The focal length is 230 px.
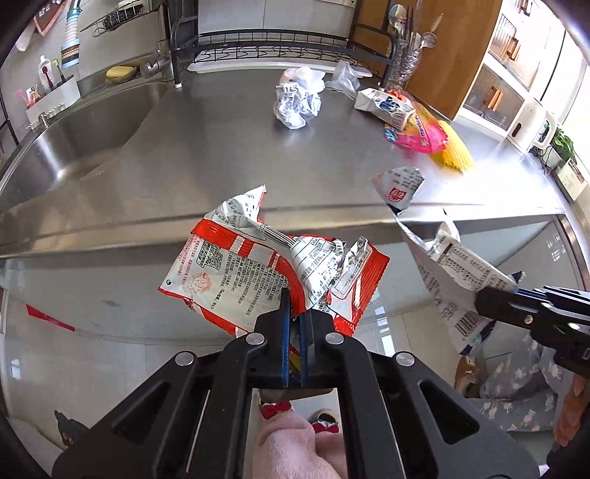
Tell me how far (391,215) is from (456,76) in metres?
0.43

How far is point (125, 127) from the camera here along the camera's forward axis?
17.56 inches

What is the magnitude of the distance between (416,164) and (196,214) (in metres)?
0.25

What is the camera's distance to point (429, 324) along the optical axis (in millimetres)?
930

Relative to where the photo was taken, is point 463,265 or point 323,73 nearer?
point 463,265

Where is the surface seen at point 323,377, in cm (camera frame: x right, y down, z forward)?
(0.9, 4.6, 6.4)

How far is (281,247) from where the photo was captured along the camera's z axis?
11.7cm

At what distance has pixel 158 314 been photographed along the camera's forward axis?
1.344ft

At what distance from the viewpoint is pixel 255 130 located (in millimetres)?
232

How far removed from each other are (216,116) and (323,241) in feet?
0.75

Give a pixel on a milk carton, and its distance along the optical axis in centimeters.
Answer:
(384, 105), 27.5 centimeters

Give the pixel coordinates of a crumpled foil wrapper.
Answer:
(295, 105)

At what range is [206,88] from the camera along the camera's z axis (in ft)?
0.97

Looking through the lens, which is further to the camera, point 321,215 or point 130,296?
point 130,296

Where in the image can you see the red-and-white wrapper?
[258, 273]

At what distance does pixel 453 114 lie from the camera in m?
0.36

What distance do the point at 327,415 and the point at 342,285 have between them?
862 millimetres

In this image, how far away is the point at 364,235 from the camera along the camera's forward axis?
0.19 m

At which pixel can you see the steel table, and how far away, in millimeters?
[221, 155], 204 millimeters

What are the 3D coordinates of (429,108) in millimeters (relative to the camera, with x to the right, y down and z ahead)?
(305, -292, 389)

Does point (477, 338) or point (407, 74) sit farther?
point (407, 74)

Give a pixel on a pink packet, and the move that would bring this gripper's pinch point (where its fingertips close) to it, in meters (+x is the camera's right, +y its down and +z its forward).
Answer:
(417, 135), offset (0.177, -0.183, 0.141)
